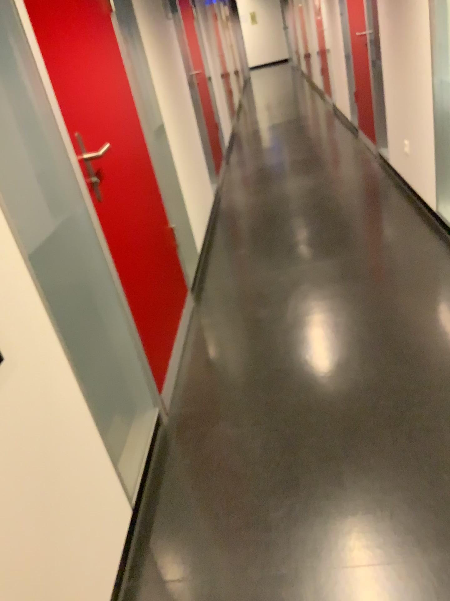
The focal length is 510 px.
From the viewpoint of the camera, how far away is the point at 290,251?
331 centimetres

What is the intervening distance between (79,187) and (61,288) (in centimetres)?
38

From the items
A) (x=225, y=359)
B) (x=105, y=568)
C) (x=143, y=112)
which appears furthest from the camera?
(x=143, y=112)

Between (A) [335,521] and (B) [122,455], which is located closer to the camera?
(A) [335,521]

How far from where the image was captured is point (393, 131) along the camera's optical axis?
3.74 m

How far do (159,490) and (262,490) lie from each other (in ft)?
1.19

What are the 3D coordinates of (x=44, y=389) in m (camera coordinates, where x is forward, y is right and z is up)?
(1.19, -0.42, -0.22)

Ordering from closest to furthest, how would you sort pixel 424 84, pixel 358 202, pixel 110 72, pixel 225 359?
pixel 110 72
pixel 225 359
pixel 424 84
pixel 358 202

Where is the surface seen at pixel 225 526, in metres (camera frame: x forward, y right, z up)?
(1.55, 0.00, -0.71)

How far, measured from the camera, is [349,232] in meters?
3.37

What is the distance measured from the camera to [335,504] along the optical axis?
1.53m

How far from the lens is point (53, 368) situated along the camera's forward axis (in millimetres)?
1250

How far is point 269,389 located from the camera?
6.90ft

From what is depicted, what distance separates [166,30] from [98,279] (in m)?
2.68

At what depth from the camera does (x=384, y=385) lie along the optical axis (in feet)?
6.45

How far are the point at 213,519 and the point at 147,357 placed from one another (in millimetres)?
727

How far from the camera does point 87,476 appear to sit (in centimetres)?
131

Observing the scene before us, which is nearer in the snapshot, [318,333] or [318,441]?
[318,441]

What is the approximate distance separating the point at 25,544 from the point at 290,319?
1742 mm

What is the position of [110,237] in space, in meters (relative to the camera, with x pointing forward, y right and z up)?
(1.88, -0.42, 0.21)

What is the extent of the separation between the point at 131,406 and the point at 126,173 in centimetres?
95

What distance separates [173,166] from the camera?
3.03m

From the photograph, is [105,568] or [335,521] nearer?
[105,568]
